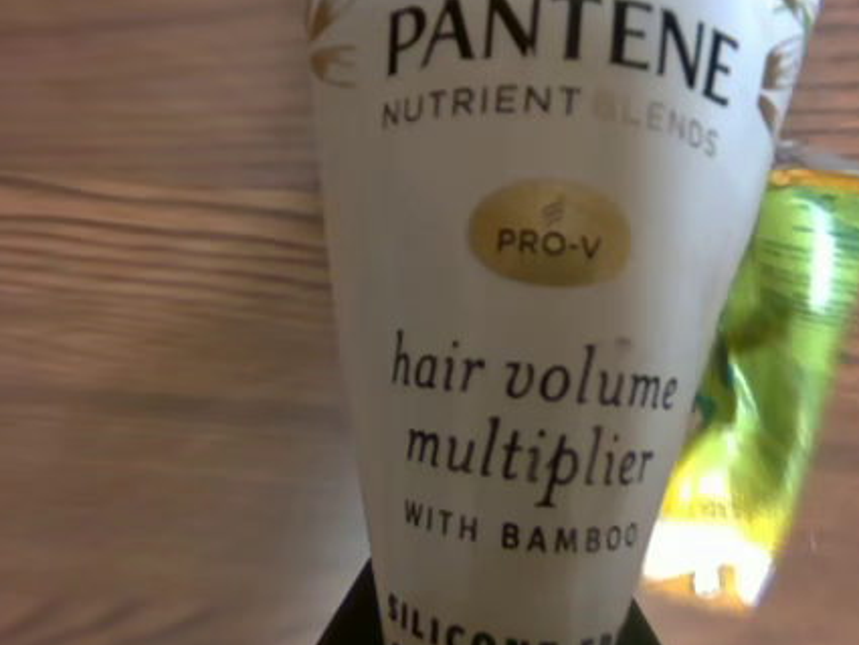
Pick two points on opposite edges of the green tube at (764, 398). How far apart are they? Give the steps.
Real size: about 12.9 cm
Edges: (693, 600), (849, 164)
Apparent size = sqrt((849 - 693)^2 + (600 - 164)^2) = 463 px
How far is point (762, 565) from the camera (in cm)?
19.2
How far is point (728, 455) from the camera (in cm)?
18.9
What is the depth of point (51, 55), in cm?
20.4
